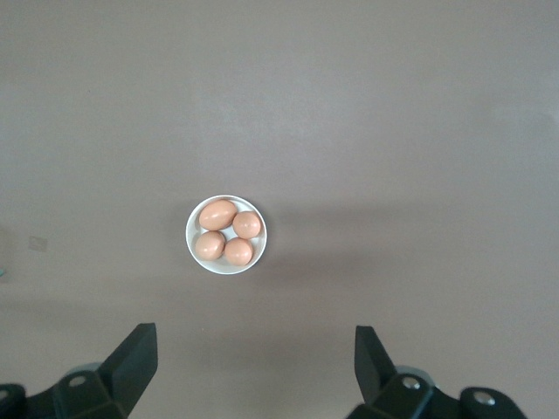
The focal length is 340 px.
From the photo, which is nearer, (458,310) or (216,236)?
(216,236)

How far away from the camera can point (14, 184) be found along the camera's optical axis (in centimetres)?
53.6

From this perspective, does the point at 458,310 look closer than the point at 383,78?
No

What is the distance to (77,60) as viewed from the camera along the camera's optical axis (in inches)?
20.04

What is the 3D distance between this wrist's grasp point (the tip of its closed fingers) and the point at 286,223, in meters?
0.375

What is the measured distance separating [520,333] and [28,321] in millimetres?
824

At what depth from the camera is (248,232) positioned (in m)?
0.492

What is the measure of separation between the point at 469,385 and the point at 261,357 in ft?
1.164

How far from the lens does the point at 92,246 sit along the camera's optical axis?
0.548 meters

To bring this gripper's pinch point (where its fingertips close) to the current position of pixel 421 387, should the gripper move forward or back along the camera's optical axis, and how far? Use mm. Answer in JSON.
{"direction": "back", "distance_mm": 62}

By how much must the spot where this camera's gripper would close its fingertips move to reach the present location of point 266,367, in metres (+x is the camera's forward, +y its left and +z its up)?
(0.406, 0.014, -0.206)

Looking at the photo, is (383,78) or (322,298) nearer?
(383,78)

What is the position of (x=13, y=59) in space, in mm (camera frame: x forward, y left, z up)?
(511, 408, 230)

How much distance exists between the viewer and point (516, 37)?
49.4 cm

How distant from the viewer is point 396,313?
0.553 meters

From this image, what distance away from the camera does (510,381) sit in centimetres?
56.4

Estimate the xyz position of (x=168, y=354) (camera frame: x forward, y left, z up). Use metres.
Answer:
(0.570, 0.193, -0.245)

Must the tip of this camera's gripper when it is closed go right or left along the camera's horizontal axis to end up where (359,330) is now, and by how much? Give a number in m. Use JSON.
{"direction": "right", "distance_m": 0.044}

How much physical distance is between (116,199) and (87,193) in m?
0.047

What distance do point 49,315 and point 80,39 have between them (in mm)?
448

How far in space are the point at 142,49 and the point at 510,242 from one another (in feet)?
2.121

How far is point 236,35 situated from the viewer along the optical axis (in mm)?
500

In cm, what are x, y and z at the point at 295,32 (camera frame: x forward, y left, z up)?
(49.9, -2.1, 26.5)

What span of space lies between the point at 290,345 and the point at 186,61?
1.576 ft

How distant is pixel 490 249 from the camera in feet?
1.762
